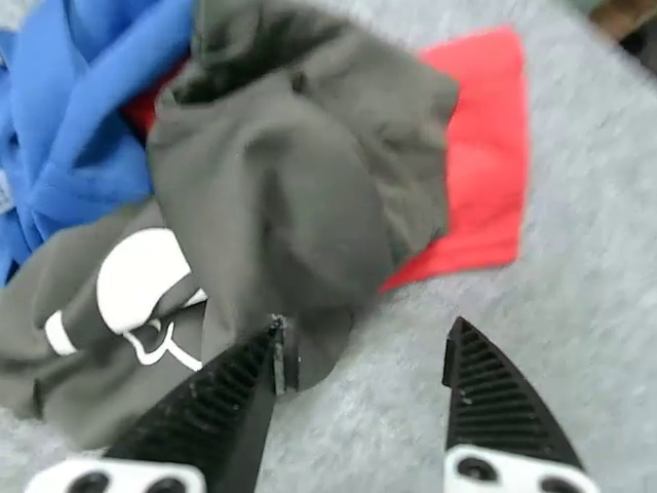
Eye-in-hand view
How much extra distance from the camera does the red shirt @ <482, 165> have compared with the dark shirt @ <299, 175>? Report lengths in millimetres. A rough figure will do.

77

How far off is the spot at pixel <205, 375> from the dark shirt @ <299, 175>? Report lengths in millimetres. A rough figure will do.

70

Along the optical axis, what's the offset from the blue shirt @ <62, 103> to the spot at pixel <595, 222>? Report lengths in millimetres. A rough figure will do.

106

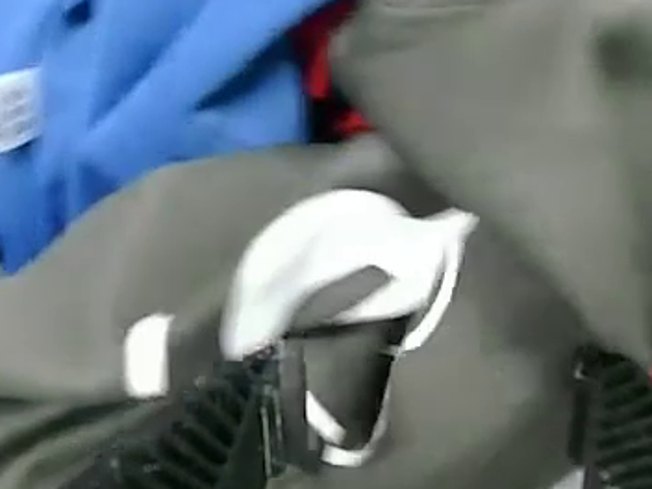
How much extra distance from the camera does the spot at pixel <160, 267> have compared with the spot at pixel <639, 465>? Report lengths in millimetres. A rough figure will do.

49

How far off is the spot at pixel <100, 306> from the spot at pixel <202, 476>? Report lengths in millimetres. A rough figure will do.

54

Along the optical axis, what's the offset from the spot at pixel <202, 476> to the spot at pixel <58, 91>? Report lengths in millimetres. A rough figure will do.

59

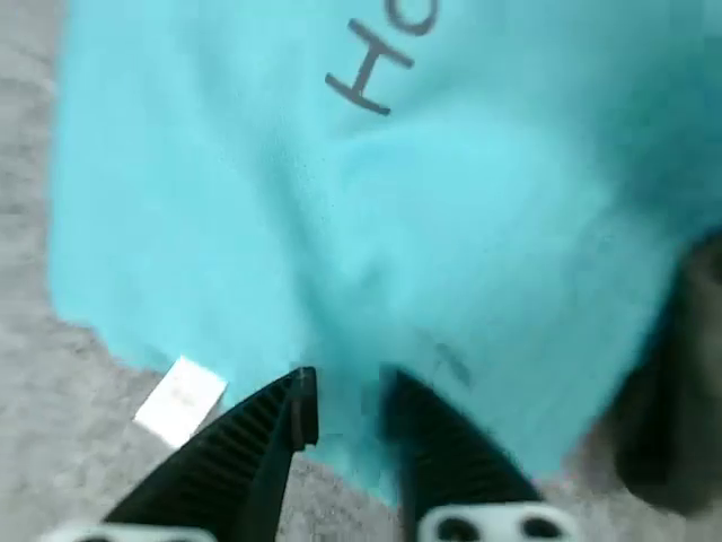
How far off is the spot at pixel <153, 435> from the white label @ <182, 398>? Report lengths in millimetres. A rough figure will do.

16

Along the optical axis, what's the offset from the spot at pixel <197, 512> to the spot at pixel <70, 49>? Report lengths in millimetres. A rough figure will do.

43

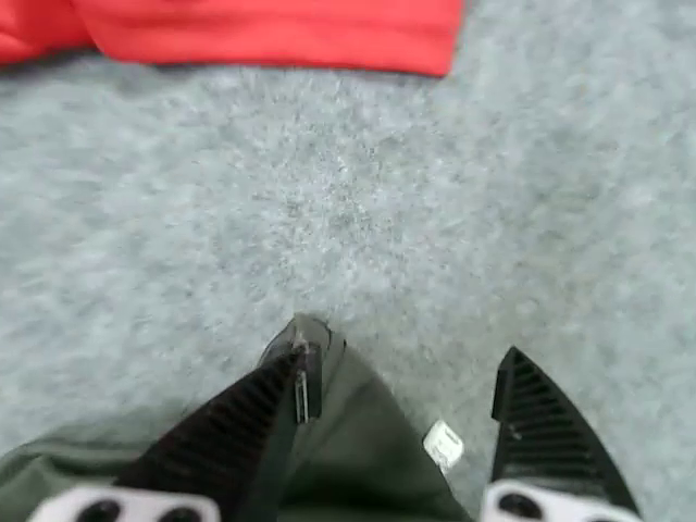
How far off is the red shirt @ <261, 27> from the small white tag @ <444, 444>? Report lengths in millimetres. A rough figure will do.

151

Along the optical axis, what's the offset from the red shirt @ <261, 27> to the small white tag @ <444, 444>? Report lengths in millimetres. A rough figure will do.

49

